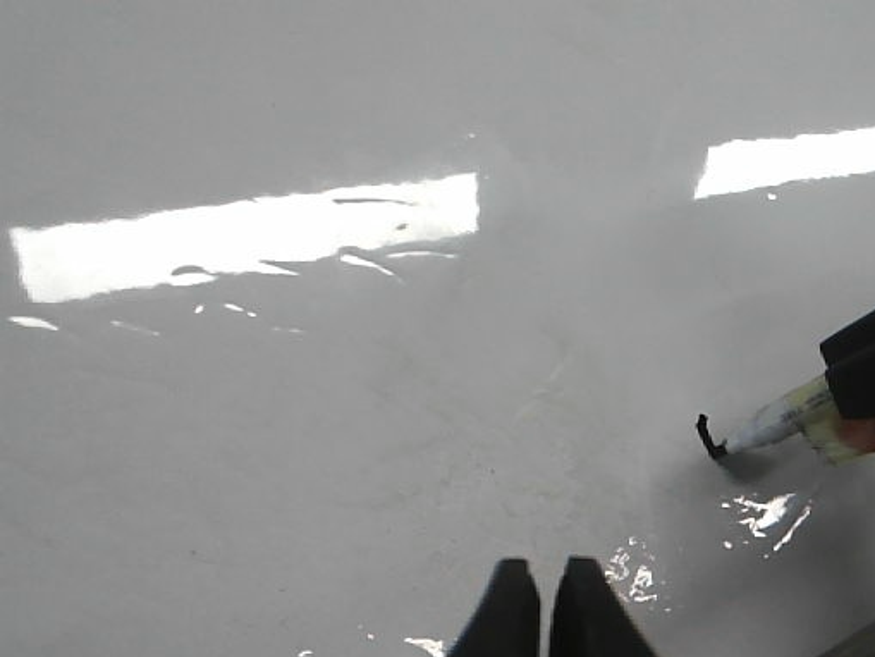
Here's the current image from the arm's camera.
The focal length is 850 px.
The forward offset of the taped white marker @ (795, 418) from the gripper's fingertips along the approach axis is 207 mm.
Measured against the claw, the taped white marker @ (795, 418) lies right.
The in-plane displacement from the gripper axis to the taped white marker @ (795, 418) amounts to 99 mm right and 59 mm down.
